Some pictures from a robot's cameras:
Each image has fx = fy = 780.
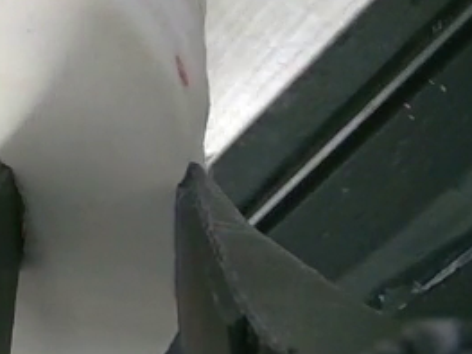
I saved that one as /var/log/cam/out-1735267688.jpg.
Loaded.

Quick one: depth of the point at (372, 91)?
The z-distance from the camera to the point at (372, 91) is 29.3 centimetres.
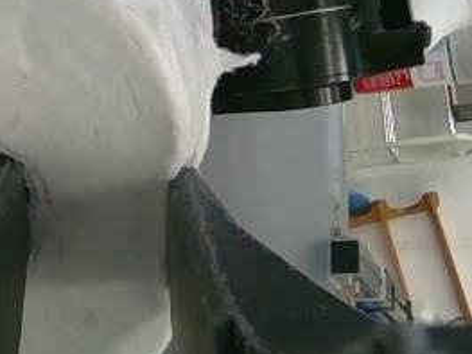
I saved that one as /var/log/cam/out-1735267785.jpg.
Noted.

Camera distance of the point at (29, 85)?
Along the camera's viewing axis, the point at (29, 85) is 12.8 centimetres out.
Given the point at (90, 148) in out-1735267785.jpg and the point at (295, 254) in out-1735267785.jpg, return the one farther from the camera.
Comparing the point at (90, 148) in out-1735267785.jpg with the point at (295, 254) in out-1735267785.jpg, the object at greater depth is the point at (295, 254) in out-1735267785.jpg.
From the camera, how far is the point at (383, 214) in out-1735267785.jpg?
The z-distance from the camera to the point at (383, 214) in out-1735267785.jpg is 232.6 centimetres.
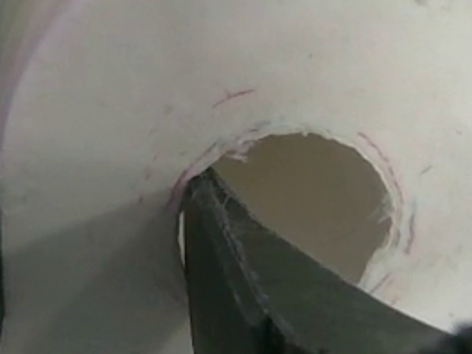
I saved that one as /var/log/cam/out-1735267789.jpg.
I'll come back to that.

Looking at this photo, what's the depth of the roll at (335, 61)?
The roll at (335, 61) lies at roughly 13.2 centimetres from the camera.
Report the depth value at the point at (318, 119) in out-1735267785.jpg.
The distance between the lens and the point at (318, 119) in out-1735267785.jpg is 79.0 centimetres.
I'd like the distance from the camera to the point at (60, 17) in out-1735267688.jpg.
The estimated depth of the point at (60, 17) in out-1735267688.jpg from the camera is 11.6 centimetres.
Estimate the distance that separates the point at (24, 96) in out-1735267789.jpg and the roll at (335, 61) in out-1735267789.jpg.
The actual distance between the point at (24, 96) in out-1735267789.jpg and the roll at (335, 61) in out-1735267789.jpg is close to 5.2 centimetres.
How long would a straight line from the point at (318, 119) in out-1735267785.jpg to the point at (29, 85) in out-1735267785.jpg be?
distance from the point at (318, 119) in out-1735267785.jpg to the point at (29, 85) in out-1735267785.jpg is roughly 67.3 centimetres
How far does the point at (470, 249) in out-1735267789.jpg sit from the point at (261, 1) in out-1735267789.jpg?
distance from the point at (261, 1) in out-1735267789.jpg to the point at (470, 249) in out-1735267789.jpg is roughly 6.4 centimetres
